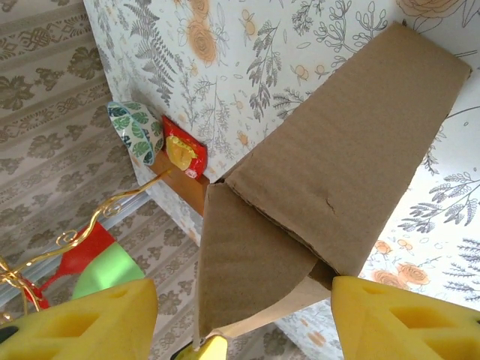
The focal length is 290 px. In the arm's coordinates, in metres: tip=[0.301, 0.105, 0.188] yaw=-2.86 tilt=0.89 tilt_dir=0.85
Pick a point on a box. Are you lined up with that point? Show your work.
Box: at (295, 219)
Where the gripper would land if lowered vertically: (261, 275)
Offset right in the picture ≈ -0.003 m
Offset up in the picture ≈ 0.007 m
Picture right, in the arm's axes = (cos(yaw), sin(yaw)) = (cos(-2.86), sin(-2.86)) = (-0.961, -0.278)
Picture up, in the arm's axes = (-sin(yaw), cos(yaw)) = (0.278, -0.961)
Move = offset right * picture right + offset up * picture up = -0.003 * (-0.961, -0.278) + 0.007 * (0.278, -0.961) = (0.005, -0.006) m
Goal = tip + move = (0.301, 0.105) + (0.005, -0.006) = (0.306, 0.099) m
Length of the move = sqrt(0.005^2 + (-0.006)^2) = 0.008 m
Lined up (within 0.02 m)? 0.008 < 0.02, so yes
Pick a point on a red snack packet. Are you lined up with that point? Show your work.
Red snack packet: at (187, 154)
Where the gripper would land if lowered vertically: (261, 275)
Offset right in the picture ≈ -0.282 m
Offset up in the picture ≈ -0.241 m, ignoring height (the point only appears above the landing spot because of the viewpoint)
Picture right, in the arm's axes = (cos(yaw), sin(yaw)) = (cos(-2.86), sin(-2.86)) = (-0.961, -0.278)
Picture up, in the arm's axes = (-sin(yaw), cos(yaw)) = (0.278, -0.961)
Move = offset right * picture right + offset up * picture up = -0.282 * (-0.961, -0.278) + (-0.241) * (0.278, -0.961) = (0.204, 0.310) m
Goal = tip + move = (0.301, 0.105) + (0.204, 0.310) = (0.505, 0.415) m
Length of the move = sqrt(0.204^2 + 0.310^2) = 0.371 m
Lined up (within 0.02 m)? 0.371 >= 0.02, so no
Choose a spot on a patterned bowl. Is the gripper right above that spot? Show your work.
Patterned bowl: at (133, 116)
Where the gripper would land if lowered vertically: (261, 275)
Offset right in the picture ≈ -0.352 m
Offset up in the picture ≈ -0.181 m, ignoring height (the point only appears above the landing spot because of the viewpoint)
Picture right, in the arm's axes = (cos(yaw), sin(yaw)) = (cos(-2.86), sin(-2.86)) = (-0.961, -0.278)
Picture up, in the arm's axes = (-sin(yaw), cos(yaw)) = (0.278, -0.961)
Move = offset right * picture right + offset up * picture up = -0.352 * (-0.961, -0.278) + (-0.181) * (0.278, -0.961) = (0.288, 0.272) m
Goal = tip + move = (0.301, 0.105) + (0.288, 0.272) = (0.589, 0.377) m
Length of the move = sqrt(0.288^2 + 0.272^2) = 0.396 m
Lined up (within 0.02 m)? 0.396 >= 0.02, so no
